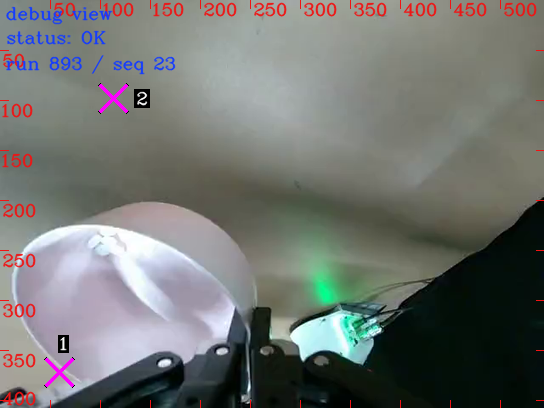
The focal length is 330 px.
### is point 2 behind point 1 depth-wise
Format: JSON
{"estimate": false}

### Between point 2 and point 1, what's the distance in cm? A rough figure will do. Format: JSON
{"estimate_cm": 67}

